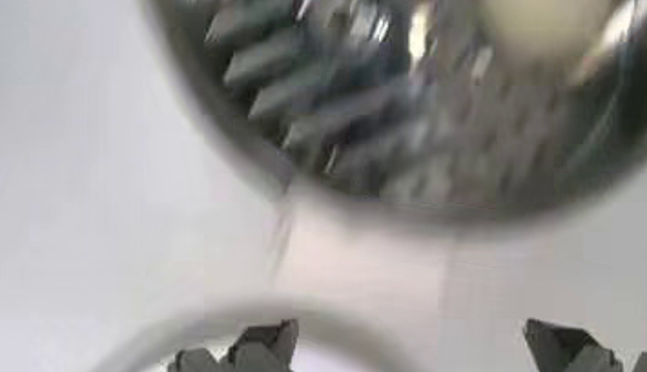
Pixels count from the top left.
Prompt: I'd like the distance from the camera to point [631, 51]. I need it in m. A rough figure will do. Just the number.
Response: 0.30

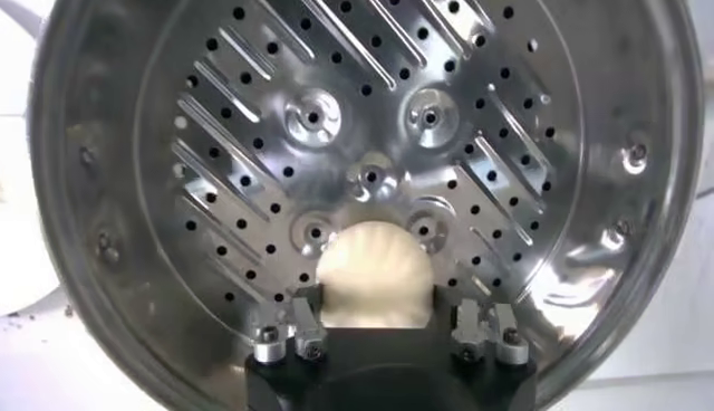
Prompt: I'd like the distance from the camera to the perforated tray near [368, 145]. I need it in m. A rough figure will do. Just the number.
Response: 0.23

